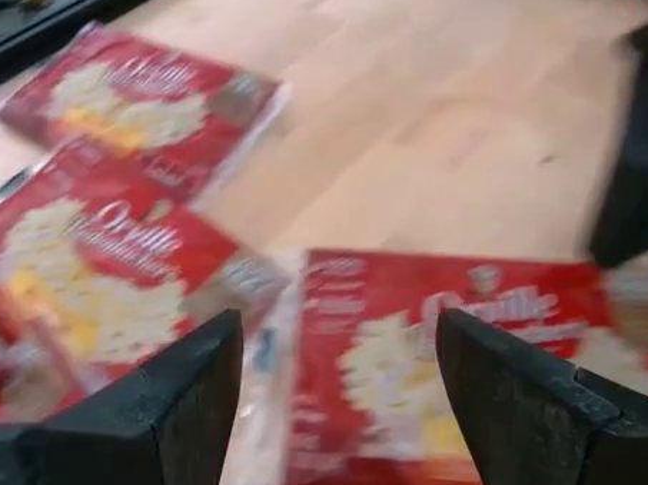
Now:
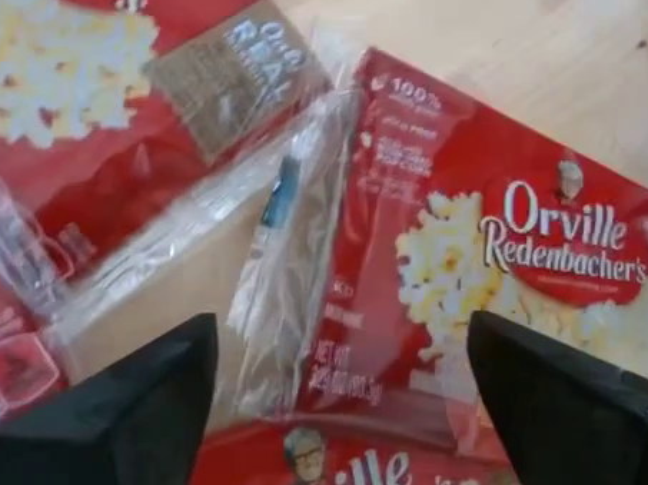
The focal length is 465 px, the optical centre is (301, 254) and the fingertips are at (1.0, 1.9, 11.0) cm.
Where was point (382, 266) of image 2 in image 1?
[332, 377]
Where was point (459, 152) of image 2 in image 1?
[383, 289]
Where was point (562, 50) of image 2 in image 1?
[474, 190]
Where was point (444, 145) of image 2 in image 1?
[370, 288]
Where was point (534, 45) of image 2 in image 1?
[448, 196]
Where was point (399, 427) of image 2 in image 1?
out of view
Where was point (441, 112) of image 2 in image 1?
[365, 268]
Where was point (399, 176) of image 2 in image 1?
[337, 318]
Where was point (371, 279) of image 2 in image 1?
[324, 388]
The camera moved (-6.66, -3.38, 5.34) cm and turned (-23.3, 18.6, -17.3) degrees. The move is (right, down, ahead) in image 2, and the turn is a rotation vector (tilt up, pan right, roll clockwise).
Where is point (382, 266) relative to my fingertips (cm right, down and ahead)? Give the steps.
In image 1: (332, 377)
Lens distortion: small
Without the rotation = (332, 377) rotated by (23.3, -18.6, 17.3) degrees = (169, 167)
Shift in x = 169 - 382 = -213 px
Pixels from centre = 169 - 301 = -132 px
Depth = (focal length · move right - pixels from centre · move ahead) / shift = (465 · (-6.66) - (-132) · 5.34) / (-213) = (-3096.9 - (-704.88)) / (-213) = -2392.02 / (-213) = 11.2 cm
Right of the camera = (x - centre x) · depth / focal length = (382 - 301) · 11.2 / 465 = 2.0 cm
Down from the camera = (y - centre y) · depth / focal length = (266 - 254) · 11.2 / 465 = 0.3 cm
Offset = (right, down, depth) - fingertips = (2.0, 0.3, 11.2) - (1.0, 1.9, 11.0) = (1.0, -1.6, 0.2) cm
Between the fingers? maybe
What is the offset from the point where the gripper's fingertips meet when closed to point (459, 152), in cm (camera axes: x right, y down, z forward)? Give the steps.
In image 1: (383, 289)
Lens distortion: small
Without the rotation = (383, 289) rotated by (23.3, -18.6, 17.3) degrees = (246, 96)
Shift in x = 246 - 459 = -213 px
Pixels from centre = 246 - 301 = -55 px
Depth = (focal length · move right - pixels from centre · move ahead) / shift = (465 · (-6.66) - (-55) · 5.34) / (-213) = (-3096.9 - (-293.7)) / (-213) = -2803.2 / (-213) = 13.2 cm
Right of the camera = (x - centre x) · depth / focal length = (459 - 301) · 13.2 / 465 = 4.5 cm
Down from the camera = (y - centre y) · depth / focal length = (152 - 254) · 13.2 / 465 = -2.9 cm
Offset = (right, down, depth) - fingertips = (4.5, -2.9, 13.2) - (1.0, 1.9, 11.0) = (3.5, -4.8, 2.2) cm
Between the fingers? no
